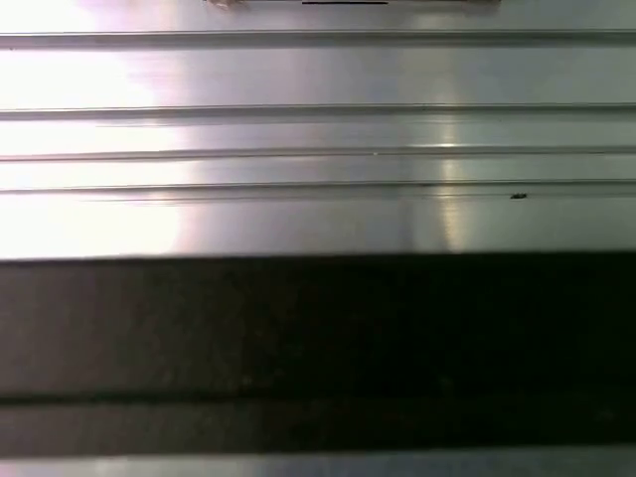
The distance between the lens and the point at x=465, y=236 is 0.21 m.
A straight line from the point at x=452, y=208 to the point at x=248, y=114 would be 0.12 m long.
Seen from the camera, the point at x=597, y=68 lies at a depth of 0.21 m.
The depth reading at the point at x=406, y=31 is 0.20 m.
